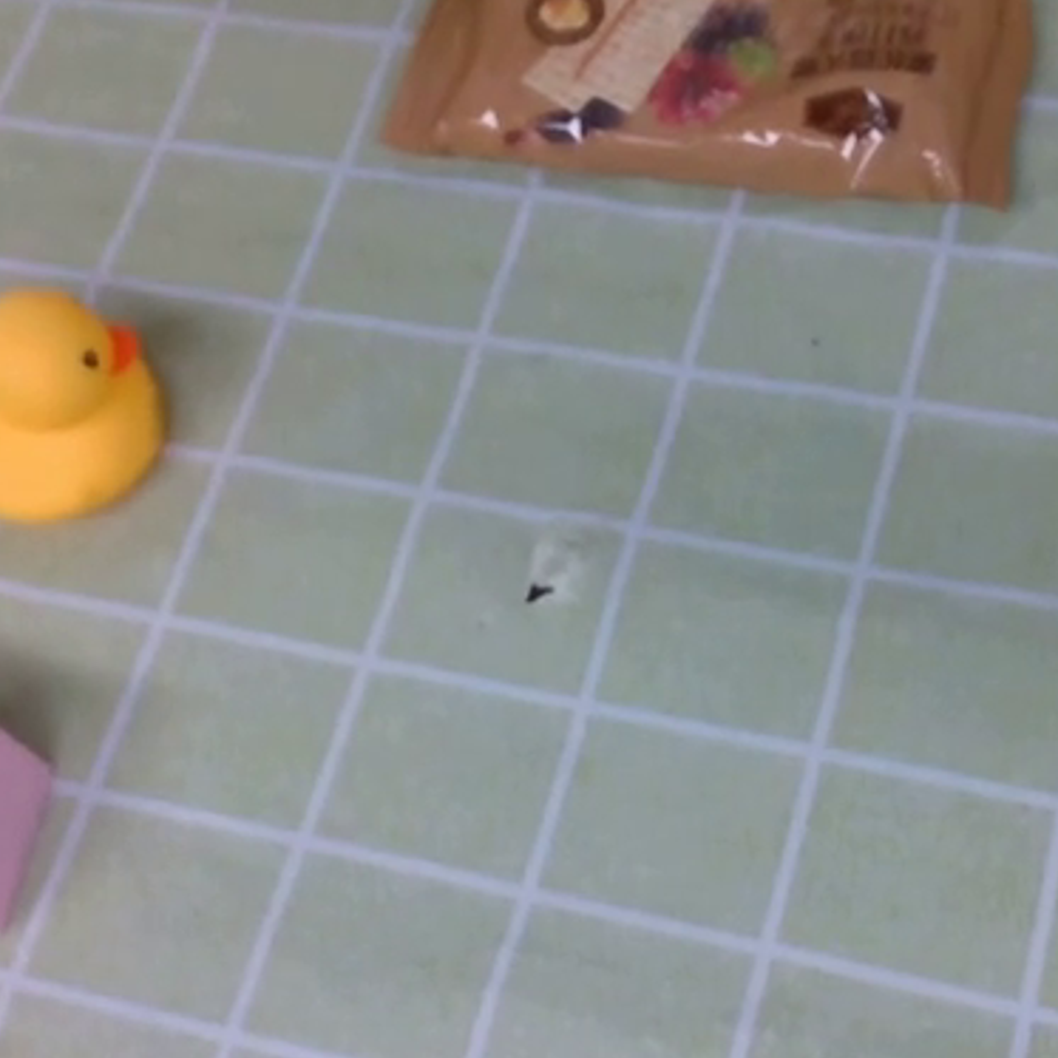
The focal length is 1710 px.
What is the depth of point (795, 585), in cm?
34.7
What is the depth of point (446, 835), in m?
0.338
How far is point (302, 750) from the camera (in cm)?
35.0
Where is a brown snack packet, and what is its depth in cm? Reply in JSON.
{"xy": [685, 66], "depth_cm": 38.4}
